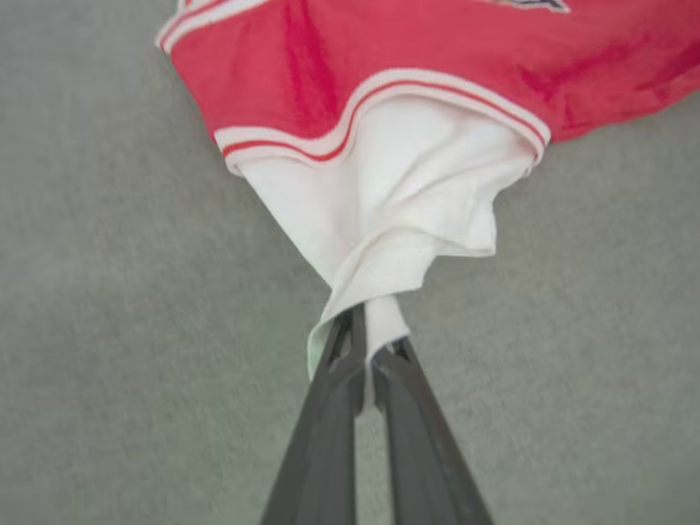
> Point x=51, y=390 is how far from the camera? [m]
0.161 meters
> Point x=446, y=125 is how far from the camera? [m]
0.145 meters
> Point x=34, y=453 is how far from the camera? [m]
0.159 meters
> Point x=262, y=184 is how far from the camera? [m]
0.153 meters
